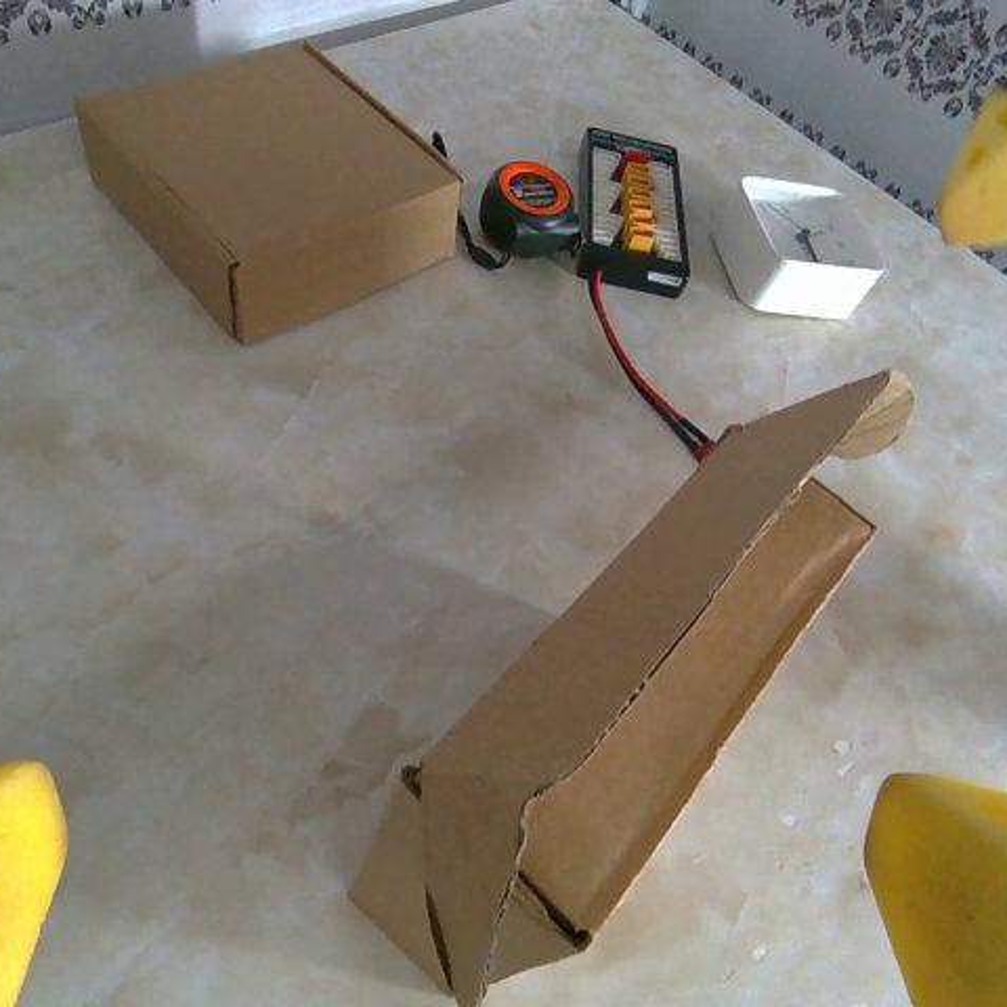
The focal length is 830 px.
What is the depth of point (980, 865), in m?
0.076
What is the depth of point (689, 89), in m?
0.673
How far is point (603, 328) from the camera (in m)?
0.491
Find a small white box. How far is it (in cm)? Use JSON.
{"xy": [796, 252], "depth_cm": 52.0}
